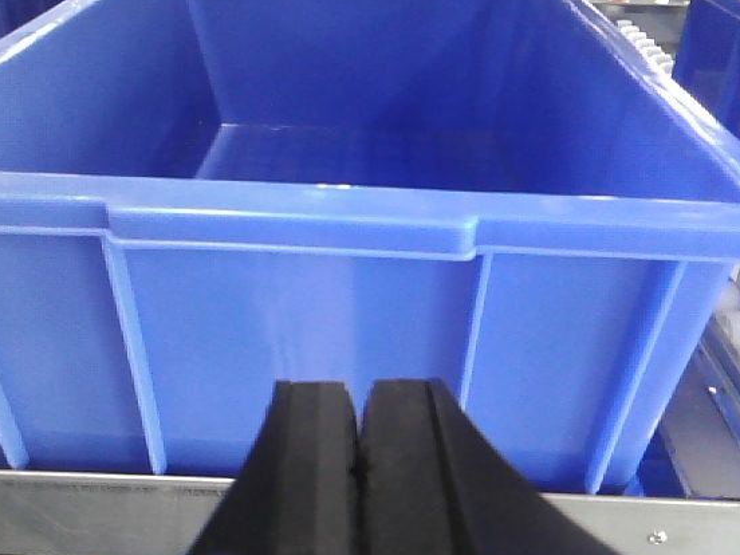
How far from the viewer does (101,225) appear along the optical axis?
0.225 metres

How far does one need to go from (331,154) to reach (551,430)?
0.399 meters

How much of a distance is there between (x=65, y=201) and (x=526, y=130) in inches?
16.59

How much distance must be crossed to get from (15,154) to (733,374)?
41.7cm

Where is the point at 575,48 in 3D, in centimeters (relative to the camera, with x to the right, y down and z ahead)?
(13.8, -15.4, 44.4)

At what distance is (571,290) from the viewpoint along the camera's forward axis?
0.247 meters

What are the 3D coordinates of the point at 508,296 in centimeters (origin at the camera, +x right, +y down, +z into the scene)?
(5.2, 0.7, 24.9)

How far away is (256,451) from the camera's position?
0.091 metres

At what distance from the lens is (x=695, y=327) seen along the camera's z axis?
0.845ft

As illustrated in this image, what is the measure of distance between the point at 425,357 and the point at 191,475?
5.14 inches

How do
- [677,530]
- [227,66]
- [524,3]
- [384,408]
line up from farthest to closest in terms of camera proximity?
[227,66] → [524,3] → [677,530] → [384,408]

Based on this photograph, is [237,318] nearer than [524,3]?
Yes

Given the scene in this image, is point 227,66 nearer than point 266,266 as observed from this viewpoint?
No

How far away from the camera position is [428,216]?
0.222 meters

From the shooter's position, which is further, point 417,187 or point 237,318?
point 417,187

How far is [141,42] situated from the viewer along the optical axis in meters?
0.520

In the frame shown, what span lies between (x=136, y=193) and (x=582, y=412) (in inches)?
7.87

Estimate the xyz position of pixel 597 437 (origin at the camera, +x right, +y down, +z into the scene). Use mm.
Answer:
(99, 69, 296)

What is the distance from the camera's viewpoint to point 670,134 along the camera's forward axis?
0.303m

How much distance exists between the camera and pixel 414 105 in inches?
26.36

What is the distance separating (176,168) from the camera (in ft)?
1.954

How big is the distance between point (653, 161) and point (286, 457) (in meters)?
0.284

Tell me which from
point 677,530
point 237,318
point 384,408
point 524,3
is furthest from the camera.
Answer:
point 524,3
